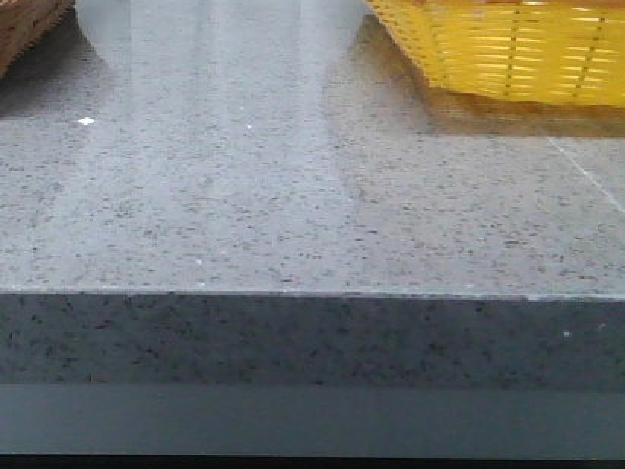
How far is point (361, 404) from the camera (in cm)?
29.2
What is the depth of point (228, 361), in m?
0.261
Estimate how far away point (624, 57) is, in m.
0.353
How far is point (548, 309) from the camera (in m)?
0.250
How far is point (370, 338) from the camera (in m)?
0.255
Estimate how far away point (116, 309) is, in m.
0.253
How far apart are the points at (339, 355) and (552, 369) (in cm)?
7.4
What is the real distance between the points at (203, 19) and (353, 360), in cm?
66.0
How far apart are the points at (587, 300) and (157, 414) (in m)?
0.163
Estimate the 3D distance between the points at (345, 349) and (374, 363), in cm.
1.2
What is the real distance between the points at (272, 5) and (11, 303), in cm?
66.5
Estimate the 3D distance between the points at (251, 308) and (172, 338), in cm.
3.0
